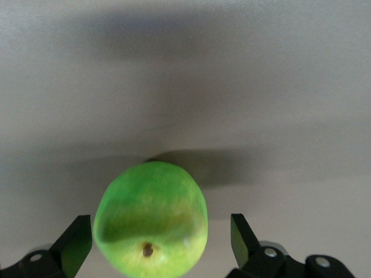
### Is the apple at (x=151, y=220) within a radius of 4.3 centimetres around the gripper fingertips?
Yes

